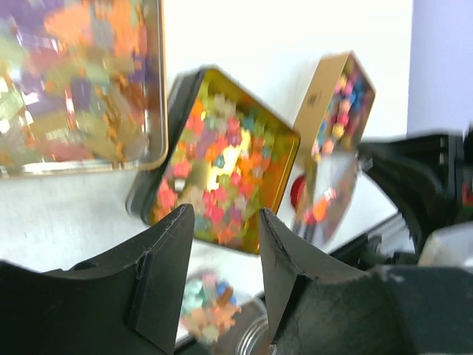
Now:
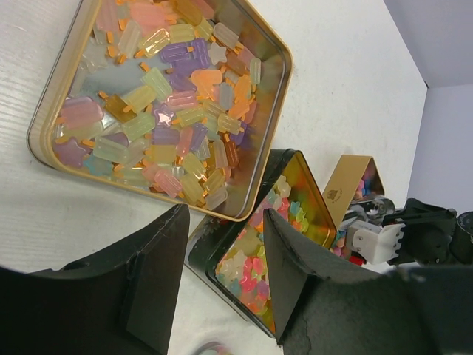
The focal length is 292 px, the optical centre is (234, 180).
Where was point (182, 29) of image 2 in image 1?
out of view
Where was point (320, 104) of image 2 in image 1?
out of view
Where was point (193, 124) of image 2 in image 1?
[73, 80]
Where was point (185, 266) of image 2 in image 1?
[135, 219]
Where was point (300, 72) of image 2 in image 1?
out of view
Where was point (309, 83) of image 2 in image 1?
out of view
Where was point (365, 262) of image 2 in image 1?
hidden
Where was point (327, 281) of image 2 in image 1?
on the gripper
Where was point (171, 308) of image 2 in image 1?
on the gripper
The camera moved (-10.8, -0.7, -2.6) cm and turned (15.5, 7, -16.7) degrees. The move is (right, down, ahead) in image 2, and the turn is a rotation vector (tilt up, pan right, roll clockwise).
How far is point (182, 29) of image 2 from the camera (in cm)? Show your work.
Same point in image 1: out of view, so can't triangulate
Estimated depth ≈ 25.7 cm
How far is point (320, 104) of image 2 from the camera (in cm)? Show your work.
Same point in image 1: out of view, so can't triangulate
Estimated depth ≈ 44.6 cm
